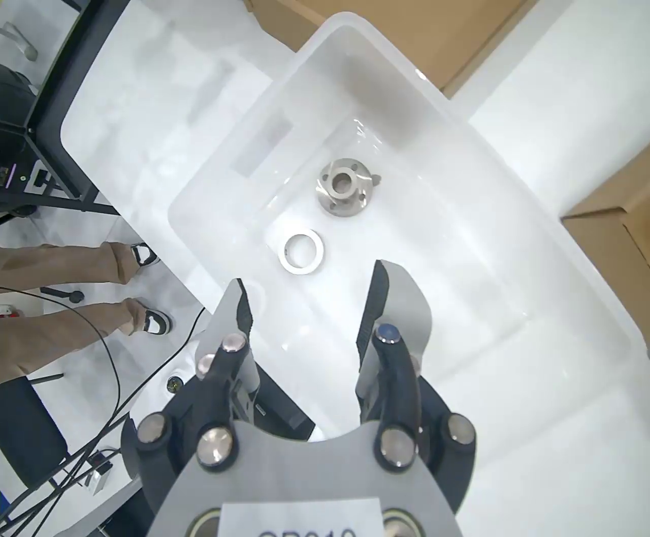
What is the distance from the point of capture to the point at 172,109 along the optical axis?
289 millimetres

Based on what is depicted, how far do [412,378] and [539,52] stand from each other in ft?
1.05

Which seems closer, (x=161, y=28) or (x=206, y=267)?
(x=206, y=267)

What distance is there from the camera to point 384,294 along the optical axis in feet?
0.32

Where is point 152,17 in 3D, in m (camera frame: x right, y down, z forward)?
(-0.216, -0.331, 0.283)

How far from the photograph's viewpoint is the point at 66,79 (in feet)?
1.43

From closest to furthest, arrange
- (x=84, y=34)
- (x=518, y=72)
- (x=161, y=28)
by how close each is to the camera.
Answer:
(x=518, y=72) → (x=161, y=28) → (x=84, y=34)

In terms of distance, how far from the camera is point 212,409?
6.7 cm

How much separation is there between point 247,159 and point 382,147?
0.436 feet

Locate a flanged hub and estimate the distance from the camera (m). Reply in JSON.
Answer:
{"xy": [343, 186], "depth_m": 0.241}

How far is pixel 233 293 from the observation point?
0.344 feet

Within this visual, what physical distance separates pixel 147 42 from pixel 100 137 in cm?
14.1

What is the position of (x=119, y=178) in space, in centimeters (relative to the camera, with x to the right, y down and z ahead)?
(-26.9, -12.2, 31.8)

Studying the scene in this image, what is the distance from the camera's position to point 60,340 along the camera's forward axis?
2.210 feet

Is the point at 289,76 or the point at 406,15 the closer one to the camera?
the point at 289,76

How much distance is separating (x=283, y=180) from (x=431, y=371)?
258mm

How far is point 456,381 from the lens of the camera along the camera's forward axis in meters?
0.25

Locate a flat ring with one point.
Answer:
(300, 252)

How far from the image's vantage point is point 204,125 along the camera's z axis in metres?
0.28
